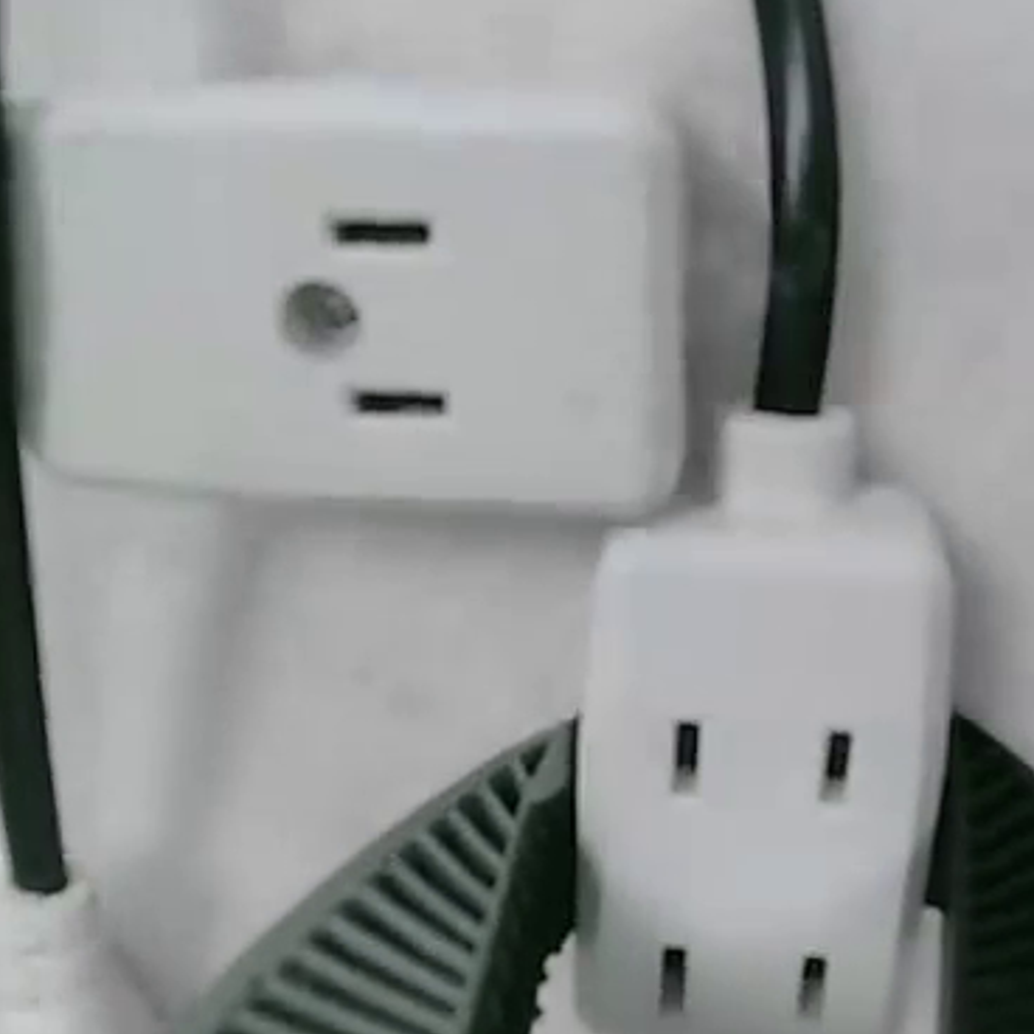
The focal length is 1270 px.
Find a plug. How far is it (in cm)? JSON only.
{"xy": [762, 734], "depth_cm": 10.2}
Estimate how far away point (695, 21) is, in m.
0.102
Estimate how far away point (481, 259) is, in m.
0.090
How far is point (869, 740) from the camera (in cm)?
10.2
